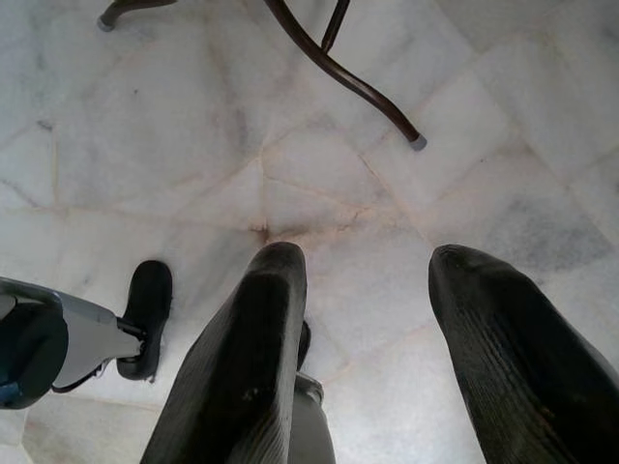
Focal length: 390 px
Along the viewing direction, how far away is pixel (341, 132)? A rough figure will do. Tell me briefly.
The picture puts pixel (341, 132) at a depth of 0.70 m.
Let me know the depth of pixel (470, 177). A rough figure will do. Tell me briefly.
Pixel (470, 177) appears at a camera distance of 0.68 m.
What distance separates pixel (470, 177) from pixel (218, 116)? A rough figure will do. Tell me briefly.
The 3D distance between pixel (470, 177) and pixel (218, 116) comes to 0.46 m.
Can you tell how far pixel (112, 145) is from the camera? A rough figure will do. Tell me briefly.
Pixel (112, 145) is at a depth of 0.71 m.
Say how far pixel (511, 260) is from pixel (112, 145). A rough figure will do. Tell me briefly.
distance from pixel (511, 260) to pixel (112, 145) is roughly 0.73 m
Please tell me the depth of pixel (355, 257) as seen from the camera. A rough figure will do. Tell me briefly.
Pixel (355, 257) is at a depth of 0.67 m.
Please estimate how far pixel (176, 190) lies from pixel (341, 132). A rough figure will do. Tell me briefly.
The straight-line distance between pixel (176, 190) and pixel (341, 132) is 0.31 m.
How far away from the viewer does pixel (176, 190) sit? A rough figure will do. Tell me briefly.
In camera coordinates, pixel (176, 190) has a depth of 0.69 m.
